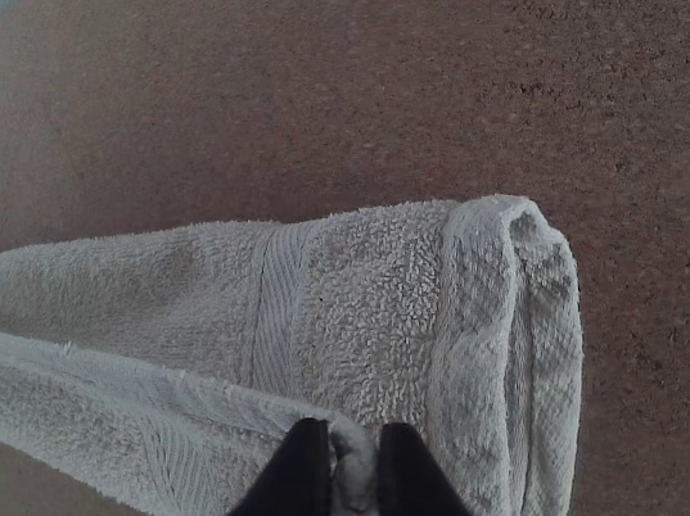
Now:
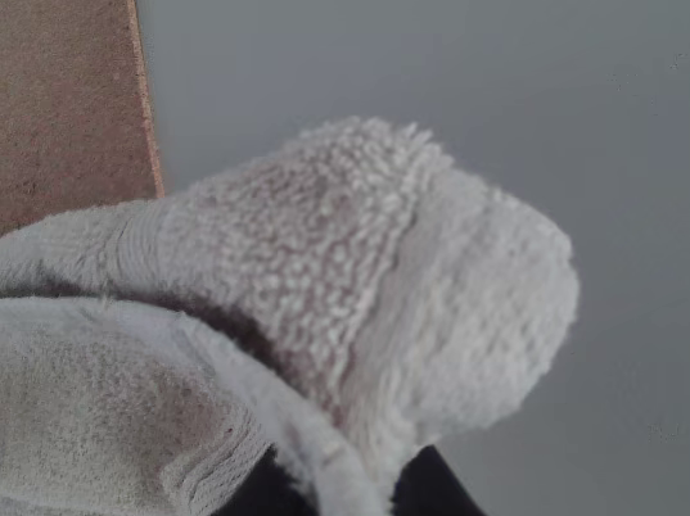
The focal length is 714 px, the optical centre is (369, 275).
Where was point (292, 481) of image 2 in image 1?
on the gripper
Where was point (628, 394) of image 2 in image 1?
out of view
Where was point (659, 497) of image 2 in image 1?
out of view
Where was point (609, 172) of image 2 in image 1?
out of view
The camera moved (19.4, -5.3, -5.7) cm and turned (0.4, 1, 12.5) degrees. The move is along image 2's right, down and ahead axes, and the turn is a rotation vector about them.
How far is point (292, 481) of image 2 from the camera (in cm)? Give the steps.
In image 1: it moves with the camera, so can't triangulate
Depth ≈ 7.1 cm
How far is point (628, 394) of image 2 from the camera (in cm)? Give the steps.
In image 1: out of view, so can't triangulate
Depth ≈ 13.3 cm
